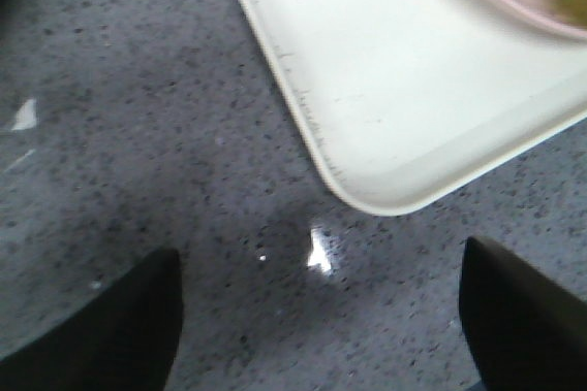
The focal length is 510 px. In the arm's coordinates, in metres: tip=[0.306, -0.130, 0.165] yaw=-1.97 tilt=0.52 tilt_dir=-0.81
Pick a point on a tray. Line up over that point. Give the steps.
Tray: pixel (414, 87)
Going straight down, the gripper lands at: (264, 242)
Gap right in the image ≈ 0.065 m
Gap up in the image ≈ 0.068 m
Image right, in the arm's axes = (cos(yaw), sin(yaw)) = (cos(-1.97), sin(-1.97)) = (-0.389, -0.921)
Image up, in the arm's axes = (-sin(yaw), cos(yaw)) = (0.921, -0.389)
Move = gap right × image right + gap up × image up = 0.065 × (-0.389, -0.921) + 0.068 × (0.921, -0.389) = (0.037, -0.086) m
Goal = tip + move = (0.306, -0.130) + (0.037, -0.086) = (0.343, -0.216) m
Distance to move = √(0.037² + (-0.086)²) = 0.094 m
Lined up to begin with (within 0.02 m)? 0.094 ≥ 0.02, so no
